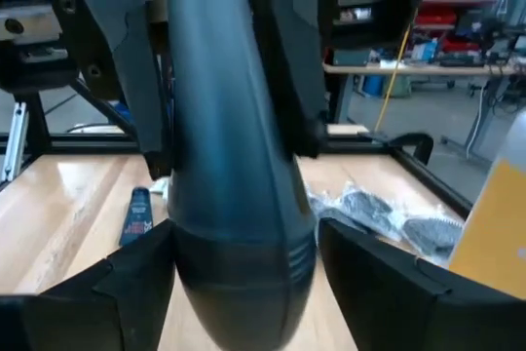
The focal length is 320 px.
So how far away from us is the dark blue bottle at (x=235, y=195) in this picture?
~7.6 centimetres.
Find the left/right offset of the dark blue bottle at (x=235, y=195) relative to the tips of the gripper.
Left: 0.6 centimetres.
